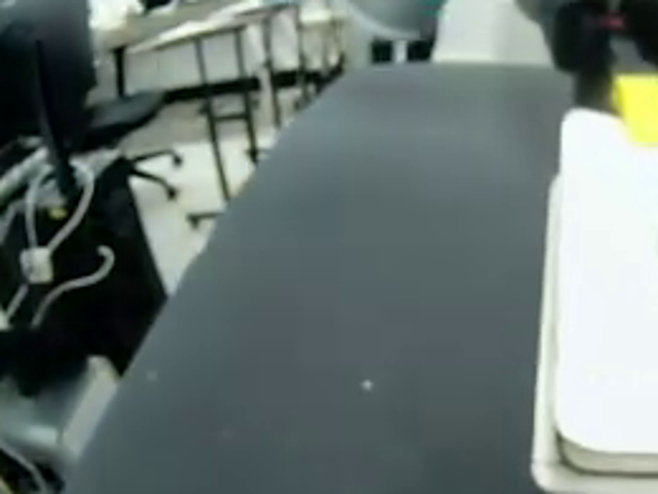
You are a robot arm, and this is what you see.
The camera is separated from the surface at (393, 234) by 37.3 cm.
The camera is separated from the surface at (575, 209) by 21.8 cm.
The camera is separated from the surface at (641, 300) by 18.0 cm.
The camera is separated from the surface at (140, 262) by 137.9 cm.
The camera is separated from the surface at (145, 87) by 364.9 cm.
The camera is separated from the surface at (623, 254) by 19.6 cm.
